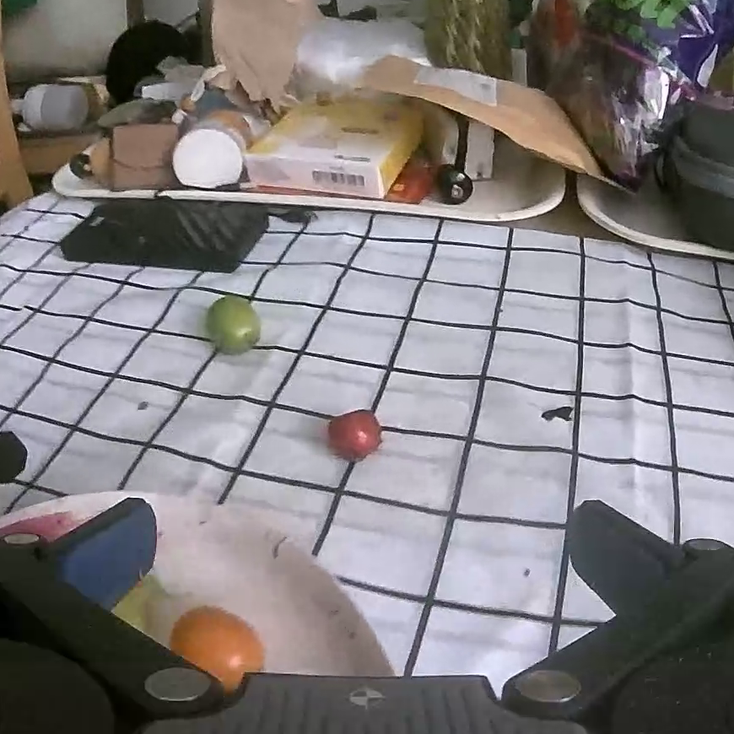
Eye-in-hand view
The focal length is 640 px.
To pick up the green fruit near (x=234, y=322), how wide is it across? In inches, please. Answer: 1.1 inches
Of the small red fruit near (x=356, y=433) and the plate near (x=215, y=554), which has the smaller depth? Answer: The plate
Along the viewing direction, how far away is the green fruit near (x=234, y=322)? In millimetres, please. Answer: 314 millimetres
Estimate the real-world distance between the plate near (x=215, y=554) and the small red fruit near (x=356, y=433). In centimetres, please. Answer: 8.0 centimetres
